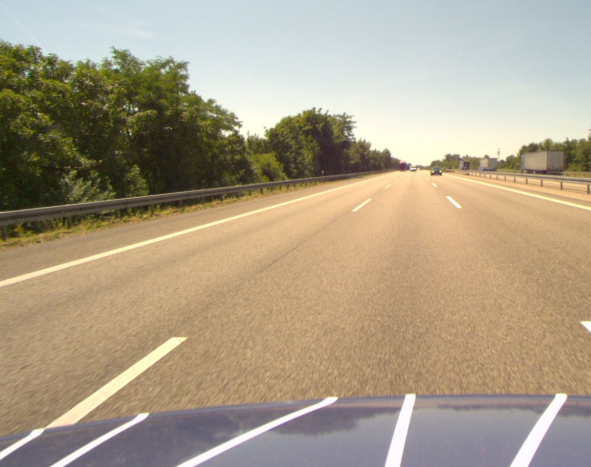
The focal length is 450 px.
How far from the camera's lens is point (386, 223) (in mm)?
12704

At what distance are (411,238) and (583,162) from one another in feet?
247

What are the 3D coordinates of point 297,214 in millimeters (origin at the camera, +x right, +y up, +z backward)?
(237, 722, -16886)

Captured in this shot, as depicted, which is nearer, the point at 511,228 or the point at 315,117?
the point at 511,228

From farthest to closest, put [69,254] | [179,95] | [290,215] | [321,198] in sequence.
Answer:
[179,95], [321,198], [290,215], [69,254]

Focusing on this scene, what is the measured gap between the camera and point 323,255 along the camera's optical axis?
346 inches

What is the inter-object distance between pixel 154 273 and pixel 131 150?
771 inches

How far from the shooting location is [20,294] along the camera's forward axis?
7.82m

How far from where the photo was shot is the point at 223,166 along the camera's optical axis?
110 feet

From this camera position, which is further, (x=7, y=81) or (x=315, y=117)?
(x=315, y=117)

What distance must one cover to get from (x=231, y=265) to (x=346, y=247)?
90.1 inches

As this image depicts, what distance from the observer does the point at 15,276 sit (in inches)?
363

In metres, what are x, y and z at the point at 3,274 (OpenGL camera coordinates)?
(-4.86, -0.61, -9.55)

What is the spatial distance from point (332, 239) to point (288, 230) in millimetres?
2077

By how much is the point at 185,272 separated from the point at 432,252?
434cm

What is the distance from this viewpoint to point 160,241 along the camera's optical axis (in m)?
12.3

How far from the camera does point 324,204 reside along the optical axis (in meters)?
20.6

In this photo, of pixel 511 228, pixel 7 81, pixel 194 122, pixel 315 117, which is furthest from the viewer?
pixel 315 117

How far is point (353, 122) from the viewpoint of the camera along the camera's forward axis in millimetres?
77056

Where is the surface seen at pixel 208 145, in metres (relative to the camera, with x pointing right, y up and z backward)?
(-5.45, 5.97, -31.70)

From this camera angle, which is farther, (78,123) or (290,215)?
(78,123)

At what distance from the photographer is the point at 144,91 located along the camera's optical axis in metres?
24.7

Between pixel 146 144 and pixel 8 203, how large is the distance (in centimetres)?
1047
